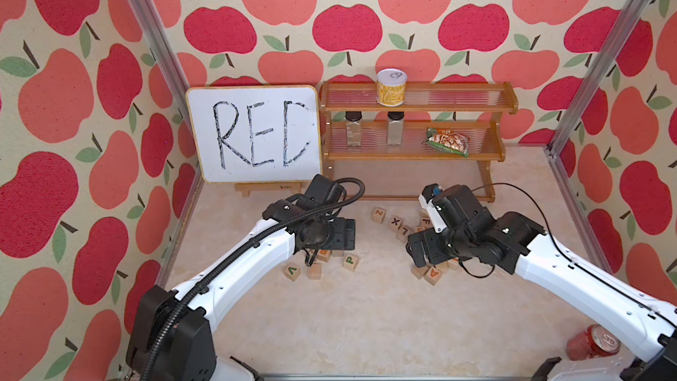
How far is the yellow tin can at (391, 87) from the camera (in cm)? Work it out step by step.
Opposite edges: (391, 67), (391, 107)
True span ≈ 9.9 cm
Apparent span = 107 − 67 = 40 px
Focal length ≈ 370 px
Distance = focal length × true span / apparent span = 370 × 9.9 / 40 = 91.6 cm
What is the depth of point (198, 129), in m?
1.001
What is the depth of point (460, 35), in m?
0.995
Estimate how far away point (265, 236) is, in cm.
54.3
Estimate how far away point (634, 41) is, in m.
0.918
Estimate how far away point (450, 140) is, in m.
0.954
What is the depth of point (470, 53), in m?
1.029
